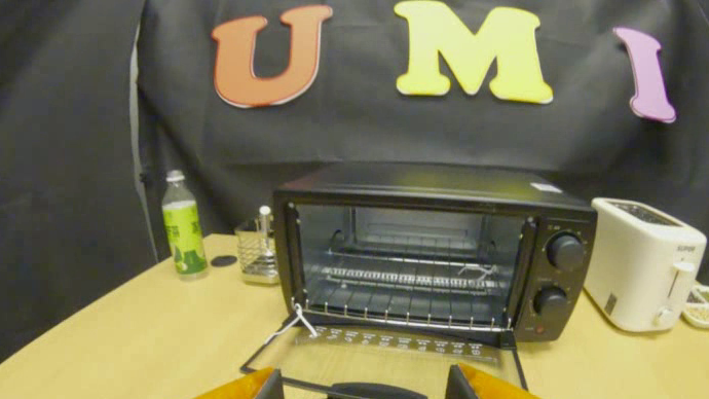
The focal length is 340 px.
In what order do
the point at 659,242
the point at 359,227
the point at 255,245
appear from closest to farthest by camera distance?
the point at 659,242
the point at 255,245
the point at 359,227

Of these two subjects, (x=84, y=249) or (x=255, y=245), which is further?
(x=84, y=249)

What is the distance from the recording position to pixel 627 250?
315mm

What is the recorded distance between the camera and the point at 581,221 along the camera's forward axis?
0.264 meters

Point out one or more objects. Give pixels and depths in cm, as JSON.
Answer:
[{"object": "wooden table", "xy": [134, 352], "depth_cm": 32.0}]

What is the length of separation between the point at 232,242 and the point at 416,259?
437mm

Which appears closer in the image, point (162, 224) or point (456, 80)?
point (456, 80)

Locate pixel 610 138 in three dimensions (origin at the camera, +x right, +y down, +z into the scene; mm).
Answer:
(563, -188, 584)

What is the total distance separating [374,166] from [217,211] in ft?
1.556

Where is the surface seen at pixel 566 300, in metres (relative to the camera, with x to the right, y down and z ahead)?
(0.215, 0.109, 0.276)

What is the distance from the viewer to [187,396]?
25.4 cm

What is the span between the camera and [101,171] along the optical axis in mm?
678

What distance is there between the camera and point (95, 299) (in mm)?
653

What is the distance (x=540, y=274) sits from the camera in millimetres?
289

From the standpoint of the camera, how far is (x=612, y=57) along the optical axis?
21.92 inches

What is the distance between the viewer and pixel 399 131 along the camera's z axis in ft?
2.214

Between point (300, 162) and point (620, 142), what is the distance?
2.378ft

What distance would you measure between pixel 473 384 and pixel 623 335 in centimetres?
37.4
